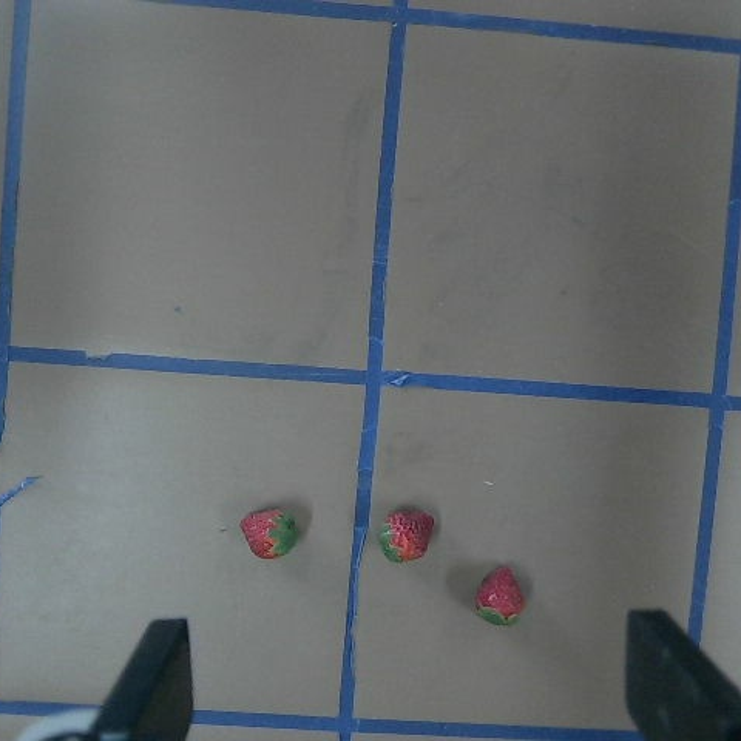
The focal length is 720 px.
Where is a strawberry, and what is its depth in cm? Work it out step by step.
Pixel: (270, 528)
Endpoints: (247, 539), (295, 527)
Span in the image = sqrt((295 - 247)^2 + (539 - 527)^2) = 49 px
Physical span: about 3.1 cm
Distance from the camera = focal length * physical span / span in the image = 720 * 3.1 / 49 = 45.6 cm
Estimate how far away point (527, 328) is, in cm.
48.1
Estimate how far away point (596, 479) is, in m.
0.49
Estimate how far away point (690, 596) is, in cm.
49.3
